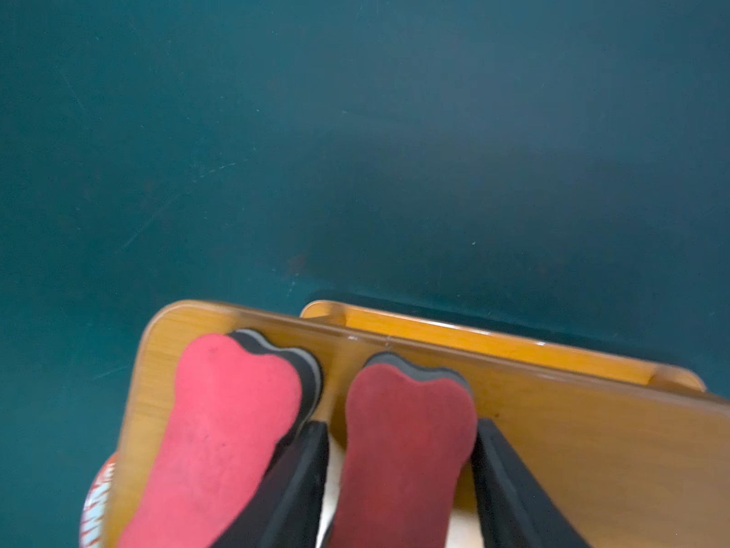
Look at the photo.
For this image, determine the depth of the spot at [566, 257]. 22.9 cm
Distance of the spot at [513, 465] from camera < 5 cm? (yes/no) no
Any idea how far the spot at [513, 465] is from the spot at [690, 71]? 33.8 cm
farther from camera: the spot at [362, 317] or the spot at [434, 493]? the spot at [362, 317]
